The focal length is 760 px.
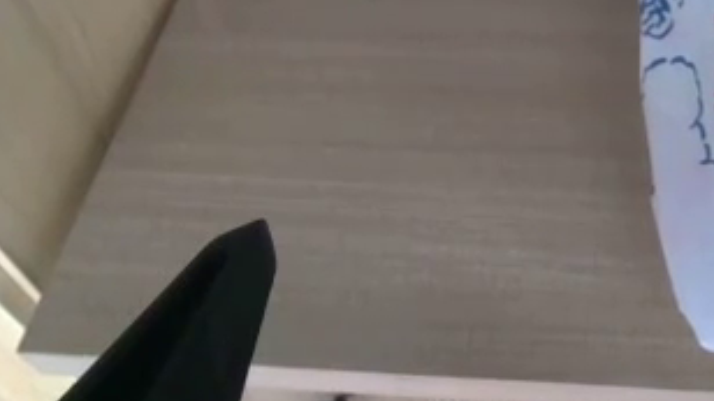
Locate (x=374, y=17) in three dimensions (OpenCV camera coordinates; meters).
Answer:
(0.016, -0.139, 0.604)

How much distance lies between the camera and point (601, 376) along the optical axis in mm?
390

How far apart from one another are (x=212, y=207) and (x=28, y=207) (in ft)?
0.367

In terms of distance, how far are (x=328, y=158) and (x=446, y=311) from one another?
0.142m

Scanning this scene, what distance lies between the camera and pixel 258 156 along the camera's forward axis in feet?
1.726

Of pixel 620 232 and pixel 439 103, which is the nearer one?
pixel 620 232

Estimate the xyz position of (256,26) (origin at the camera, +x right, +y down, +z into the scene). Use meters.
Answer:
(-0.073, -0.130, 0.612)

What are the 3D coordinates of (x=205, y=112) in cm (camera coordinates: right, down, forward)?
(-10.1, -5.9, 55.9)

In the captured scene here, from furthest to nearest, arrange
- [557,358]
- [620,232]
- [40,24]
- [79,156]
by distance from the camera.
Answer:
[79,156] > [40,24] > [620,232] > [557,358]

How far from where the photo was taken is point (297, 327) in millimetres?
438

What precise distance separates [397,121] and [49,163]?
22.3 cm

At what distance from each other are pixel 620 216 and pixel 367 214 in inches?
6.21

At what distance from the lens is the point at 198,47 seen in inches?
23.75

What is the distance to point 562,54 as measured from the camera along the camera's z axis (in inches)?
21.84

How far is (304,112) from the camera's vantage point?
0.547 metres

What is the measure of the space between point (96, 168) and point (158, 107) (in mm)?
62

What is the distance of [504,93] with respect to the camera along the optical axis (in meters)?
0.536

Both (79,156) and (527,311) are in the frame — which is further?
(79,156)

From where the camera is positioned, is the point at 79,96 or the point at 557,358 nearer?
the point at 557,358

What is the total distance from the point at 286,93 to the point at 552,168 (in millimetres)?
196

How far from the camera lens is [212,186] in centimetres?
51.5

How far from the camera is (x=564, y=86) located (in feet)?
1.751

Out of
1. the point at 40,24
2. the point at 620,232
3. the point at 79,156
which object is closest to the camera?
the point at 620,232
